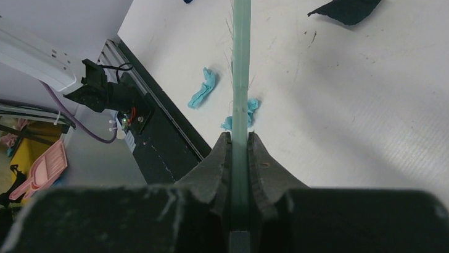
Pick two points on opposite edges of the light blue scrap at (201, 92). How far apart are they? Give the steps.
Actual span ~ 7.2 cm
Opposite edges: (195, 108), (211, 71)
Apparent span = sqrt((211 - 195)**2 + (108 - 71)**2) = 40 px
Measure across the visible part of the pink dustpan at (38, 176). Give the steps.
Actual span ~ 19.9 cm
Opposite edges: (18, 197), (64, 151)
Apparent span = sqrt((64 - 18)**2 + (197 - 151)**2) = 65 px
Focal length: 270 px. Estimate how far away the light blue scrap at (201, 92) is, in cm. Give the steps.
Distance = focal length * actual span / apparent span = 270 * 7.2 / 40 = 48.6 cm
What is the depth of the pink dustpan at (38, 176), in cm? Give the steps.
Distance = focal length * actual span / apparent span = 270 * 19.9 / 65 = 82.7 cm
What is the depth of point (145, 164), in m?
0.560
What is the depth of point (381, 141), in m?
0.288
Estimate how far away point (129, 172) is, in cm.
59.5
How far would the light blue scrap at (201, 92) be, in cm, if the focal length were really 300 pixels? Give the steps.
Distance = focal length * actual span / apparent span = 300 * 7.2 / 40 = 54.0 cm
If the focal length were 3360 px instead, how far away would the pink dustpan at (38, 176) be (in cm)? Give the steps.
Distance = focal length * actual span / apparent span = 3360 * 19.9 / 65 = 1028.7 cm
